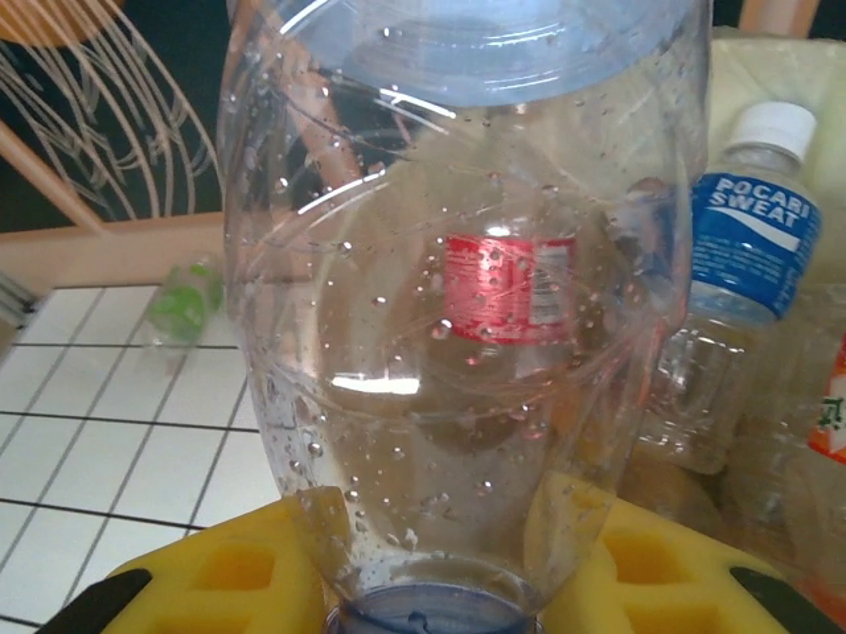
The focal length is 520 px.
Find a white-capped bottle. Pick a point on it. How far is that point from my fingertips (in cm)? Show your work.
Where the fingertips would meet: pixel (434, 515), depth ≈ 9.3 cm
White-capped bottle: pixel (756, 218), depth ≈ 20.3 cm
Ahead = object depth - fingertip depth = 20.3 - 9.3 = 11.0 cm
Right of the fingertips ≈ 12.9 cm
Down from the fingertips ≈ -7.5 cm
Total distance = sqrt(ahead^2 + right^2 + down^2) = sqrt(11.0^2 + 12.9^2 + (-7.5)^2) = 18.5 cm
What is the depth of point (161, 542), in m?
0.489
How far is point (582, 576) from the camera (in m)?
0.063
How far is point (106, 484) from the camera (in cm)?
54.5
